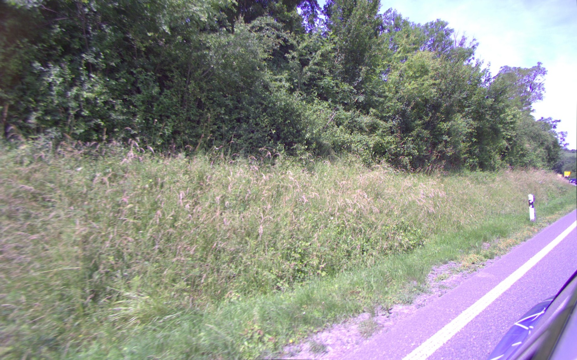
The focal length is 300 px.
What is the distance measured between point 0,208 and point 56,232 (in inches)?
25.3

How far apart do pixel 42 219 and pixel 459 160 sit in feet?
63.3

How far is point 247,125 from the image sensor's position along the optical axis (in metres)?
7.80

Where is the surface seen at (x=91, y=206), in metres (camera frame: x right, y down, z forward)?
(-2.67, 0.40, 4.11)

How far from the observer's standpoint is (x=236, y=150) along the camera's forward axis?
7.40m

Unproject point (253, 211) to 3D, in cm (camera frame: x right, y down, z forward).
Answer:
(-58, 64, 564)

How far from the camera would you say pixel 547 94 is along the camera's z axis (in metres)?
56.1

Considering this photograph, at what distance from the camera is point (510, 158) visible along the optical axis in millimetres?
24229

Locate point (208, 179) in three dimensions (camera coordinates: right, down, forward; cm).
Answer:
(-150, 6, 587)

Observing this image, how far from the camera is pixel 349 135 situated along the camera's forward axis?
11494 millimetres

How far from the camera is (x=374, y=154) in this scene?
11.6 m

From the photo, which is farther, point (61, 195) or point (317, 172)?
point (317, 172)

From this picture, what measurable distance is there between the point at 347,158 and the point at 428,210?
3.03 metres

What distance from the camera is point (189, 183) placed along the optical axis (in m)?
5.51

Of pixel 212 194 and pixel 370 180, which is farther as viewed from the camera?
pixel 370 180

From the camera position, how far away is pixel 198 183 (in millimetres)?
5565

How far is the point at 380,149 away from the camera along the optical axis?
38.1 ft

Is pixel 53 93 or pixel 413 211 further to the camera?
pixel 413 211

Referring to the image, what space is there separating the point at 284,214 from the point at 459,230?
513 cm

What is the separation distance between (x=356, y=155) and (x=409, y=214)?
10.7ft

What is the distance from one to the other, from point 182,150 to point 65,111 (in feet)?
7.40

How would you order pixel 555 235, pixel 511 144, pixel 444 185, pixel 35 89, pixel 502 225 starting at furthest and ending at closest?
pixel 511 144, pixel 444 185, pixel 502 225, pixel 555 235, pixel 35 89

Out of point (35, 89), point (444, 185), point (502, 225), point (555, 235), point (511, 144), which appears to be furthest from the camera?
point (511, 144)
